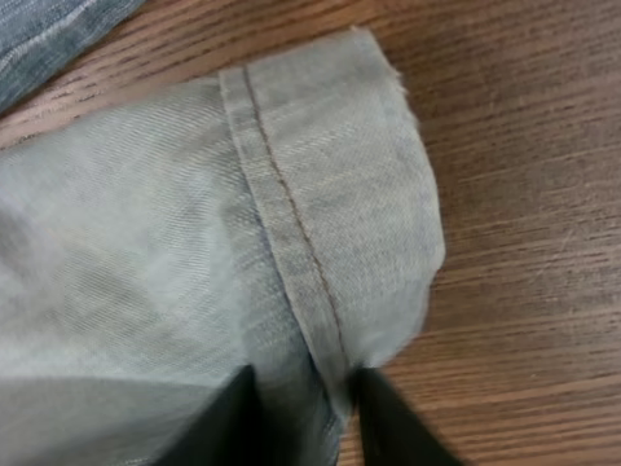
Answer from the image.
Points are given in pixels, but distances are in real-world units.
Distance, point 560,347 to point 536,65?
8.5 cm.
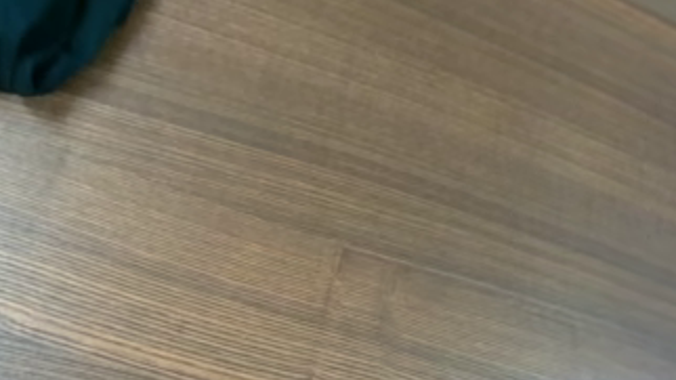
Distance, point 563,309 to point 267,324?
20.0 cm.
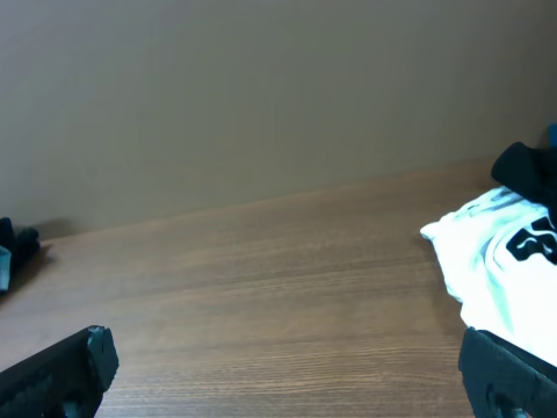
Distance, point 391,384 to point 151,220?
54.5 cm.
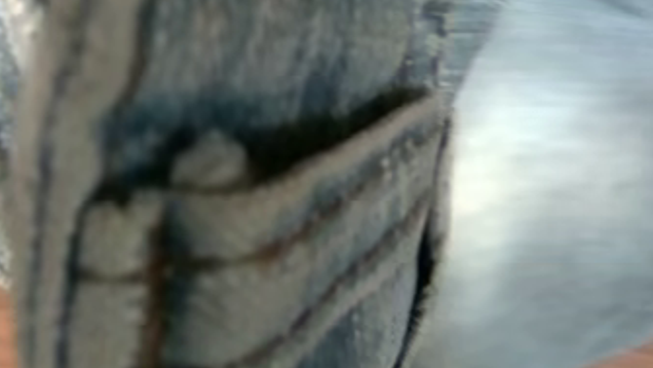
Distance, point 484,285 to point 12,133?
25.1 cm.
